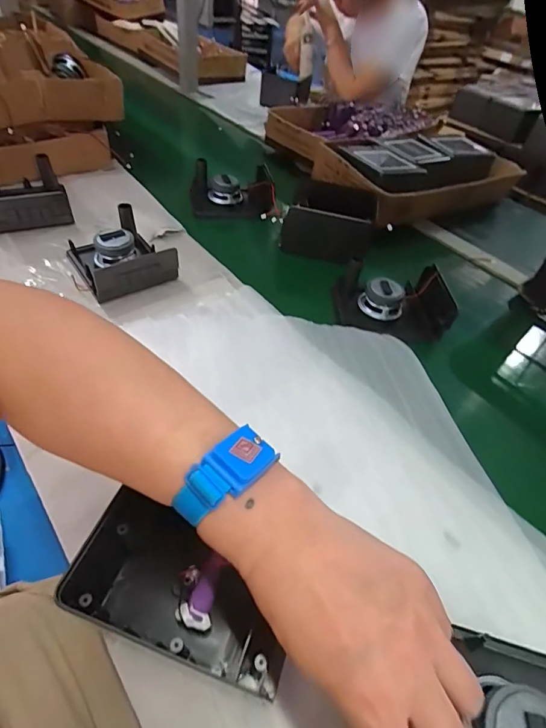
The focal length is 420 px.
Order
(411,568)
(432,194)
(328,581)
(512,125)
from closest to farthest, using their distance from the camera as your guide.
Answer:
(328,581), (411,568), (432,194), (512,125)

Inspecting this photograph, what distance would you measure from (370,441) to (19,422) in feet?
1.092

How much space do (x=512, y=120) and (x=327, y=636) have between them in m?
1.390

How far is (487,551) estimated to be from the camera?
0.374 m

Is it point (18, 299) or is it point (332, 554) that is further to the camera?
point (18, 299)

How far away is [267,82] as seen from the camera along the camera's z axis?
116.7cm

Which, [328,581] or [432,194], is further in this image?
[432,194]

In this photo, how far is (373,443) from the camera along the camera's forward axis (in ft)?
1.480

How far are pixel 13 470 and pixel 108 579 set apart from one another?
3.181ft

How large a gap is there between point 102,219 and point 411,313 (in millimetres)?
511

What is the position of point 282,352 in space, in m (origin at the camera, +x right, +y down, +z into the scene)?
(0.011, -0.014, 0.510)

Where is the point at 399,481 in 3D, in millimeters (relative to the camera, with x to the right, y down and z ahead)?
(129, 120, 422)

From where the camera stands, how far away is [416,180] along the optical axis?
0.747 metres

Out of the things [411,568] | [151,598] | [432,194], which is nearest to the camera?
[411,568]

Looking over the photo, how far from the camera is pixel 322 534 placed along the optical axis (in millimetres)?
220

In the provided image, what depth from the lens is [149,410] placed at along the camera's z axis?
0.229 metres

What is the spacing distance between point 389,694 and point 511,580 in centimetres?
24.6

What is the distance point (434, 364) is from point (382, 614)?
0.414 m

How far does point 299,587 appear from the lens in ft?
0.668

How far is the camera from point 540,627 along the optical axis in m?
0.337

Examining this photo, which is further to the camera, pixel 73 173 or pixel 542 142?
pixel 542 142

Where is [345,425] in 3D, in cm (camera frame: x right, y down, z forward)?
(8.2, 6.9, 46.6)

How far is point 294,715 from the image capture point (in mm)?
281
